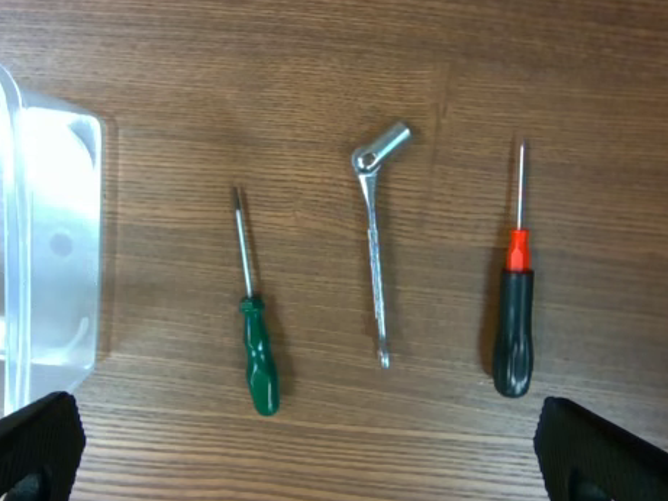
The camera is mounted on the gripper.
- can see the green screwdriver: yes
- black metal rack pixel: no black metal rack in view
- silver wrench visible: yes
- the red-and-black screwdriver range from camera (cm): 27.3
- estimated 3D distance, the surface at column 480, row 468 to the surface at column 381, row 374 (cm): 9.0
